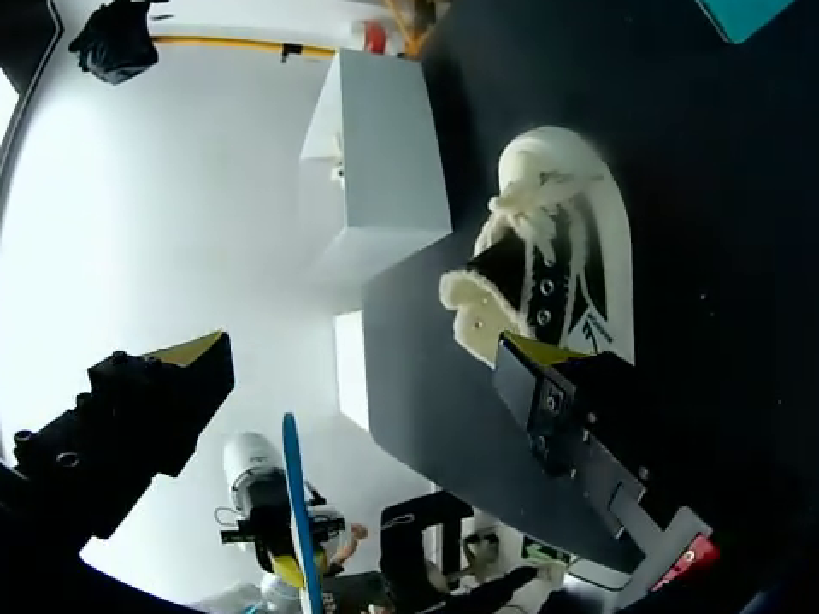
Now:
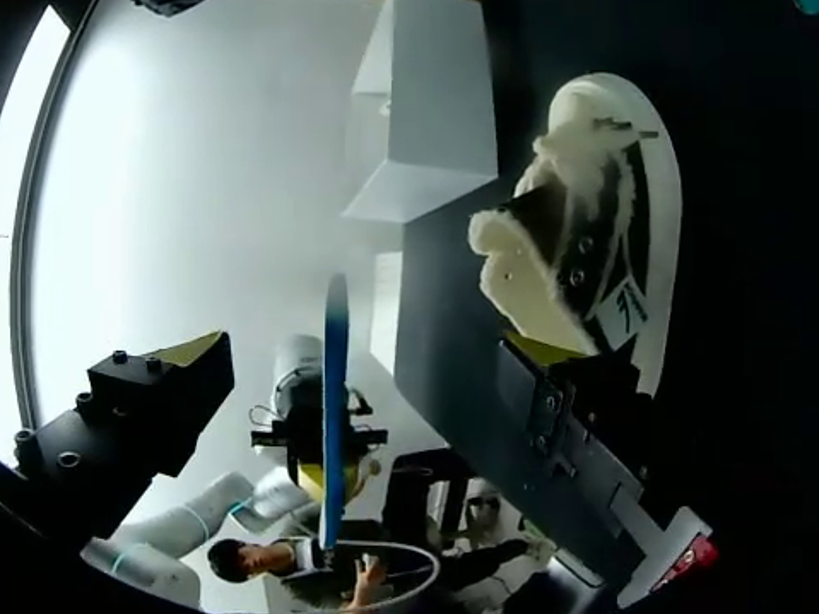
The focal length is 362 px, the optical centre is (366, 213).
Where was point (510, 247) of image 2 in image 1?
[477, 298]
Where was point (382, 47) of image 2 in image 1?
[330, 111]
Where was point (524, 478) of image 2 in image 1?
[519, 503]
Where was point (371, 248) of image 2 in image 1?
[330, 312]
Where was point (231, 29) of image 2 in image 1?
[176, 98]
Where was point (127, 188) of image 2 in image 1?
[82, 262]
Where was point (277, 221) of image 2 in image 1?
[233, 290]
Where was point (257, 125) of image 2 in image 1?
[206, 195]
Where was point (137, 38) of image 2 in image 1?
[84, 107]
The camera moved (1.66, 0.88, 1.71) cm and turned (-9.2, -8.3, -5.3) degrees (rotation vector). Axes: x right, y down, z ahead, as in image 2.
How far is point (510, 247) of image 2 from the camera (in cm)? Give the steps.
In image 1: (477, 298)
Lens distortion: too large to triangulate
Estimated depth ≈ 22.8 cm
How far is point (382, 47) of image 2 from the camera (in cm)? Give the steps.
In image 1: (330, 111)
Lens distortion: too large to triangulate
Estimated depth ≈ 59.0 cm
